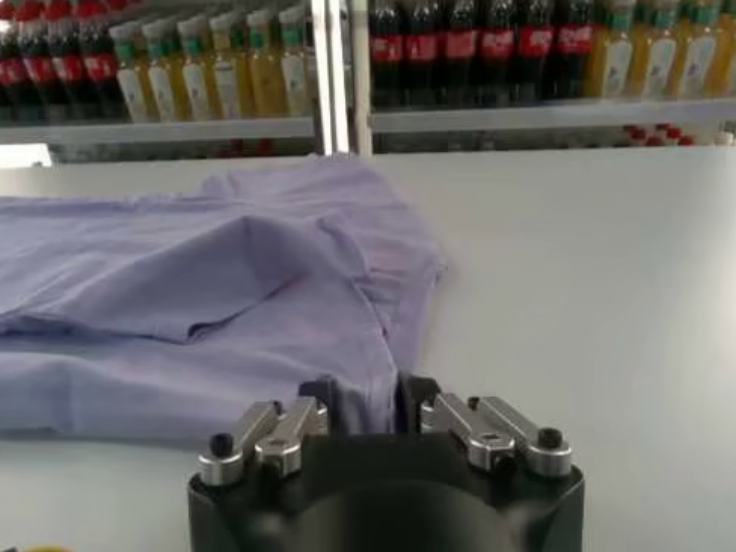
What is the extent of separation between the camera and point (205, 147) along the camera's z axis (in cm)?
128.2

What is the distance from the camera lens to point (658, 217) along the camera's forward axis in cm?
39.0

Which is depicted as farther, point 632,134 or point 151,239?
point 632,134

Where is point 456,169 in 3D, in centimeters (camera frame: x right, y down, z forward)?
(8.9, -10.7, 50.8)

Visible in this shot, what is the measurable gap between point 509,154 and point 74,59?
1002 millimetres

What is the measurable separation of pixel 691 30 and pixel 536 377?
0.970 m

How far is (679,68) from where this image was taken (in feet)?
3.105

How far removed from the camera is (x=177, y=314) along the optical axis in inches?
12.21

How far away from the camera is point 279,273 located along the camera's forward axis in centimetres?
32.2

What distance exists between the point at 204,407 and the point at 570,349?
19.0 cm

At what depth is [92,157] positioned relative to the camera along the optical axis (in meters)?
1.333

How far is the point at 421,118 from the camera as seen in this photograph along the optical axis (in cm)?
101.8

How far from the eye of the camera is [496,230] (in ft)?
1.270

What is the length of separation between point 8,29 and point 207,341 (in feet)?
3.948

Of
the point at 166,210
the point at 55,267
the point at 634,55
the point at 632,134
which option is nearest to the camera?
the point at 55,267

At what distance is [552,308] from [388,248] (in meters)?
0.120

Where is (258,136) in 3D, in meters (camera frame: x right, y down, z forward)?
(-0.236, -0.300, 1.075)

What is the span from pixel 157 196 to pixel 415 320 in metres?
0.309

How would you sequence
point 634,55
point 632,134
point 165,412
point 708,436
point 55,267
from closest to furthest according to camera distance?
1. point 708,436
2. point 165,412
3. point 55,267
4. point 634,55
5. point 632,134

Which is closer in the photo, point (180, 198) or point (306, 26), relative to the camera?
point (180, 198)

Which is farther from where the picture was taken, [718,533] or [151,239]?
[151,239]

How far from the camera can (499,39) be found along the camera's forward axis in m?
0.955

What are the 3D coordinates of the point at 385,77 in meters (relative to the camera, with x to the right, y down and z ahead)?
(0.034, -0.398, 1.010)
